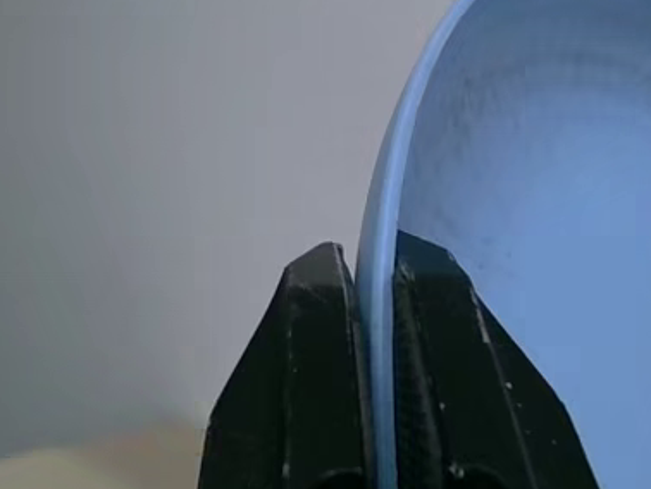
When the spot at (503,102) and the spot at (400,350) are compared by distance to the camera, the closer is the spot at (400,350).
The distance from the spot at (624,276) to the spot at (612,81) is 4 cm.
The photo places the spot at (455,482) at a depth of 6 cm.
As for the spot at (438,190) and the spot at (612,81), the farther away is the spot at (612,81).
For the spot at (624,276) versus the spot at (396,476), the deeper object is the spot at (624,276).
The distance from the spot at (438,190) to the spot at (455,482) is 6 cm.
